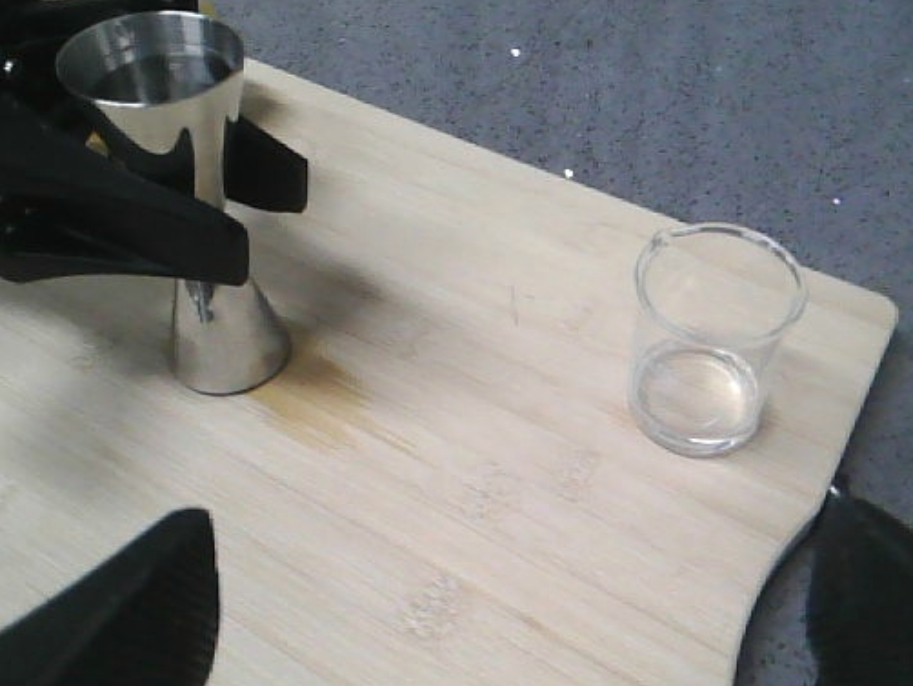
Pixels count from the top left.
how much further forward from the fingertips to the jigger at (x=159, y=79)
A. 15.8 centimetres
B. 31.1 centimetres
A. 15.8 centimetres

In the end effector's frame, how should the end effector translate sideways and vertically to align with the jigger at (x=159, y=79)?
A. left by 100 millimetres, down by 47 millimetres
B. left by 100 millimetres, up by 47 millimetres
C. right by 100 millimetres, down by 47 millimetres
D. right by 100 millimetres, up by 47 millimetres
B. left by 100 millimetres, up by 47 millimetres

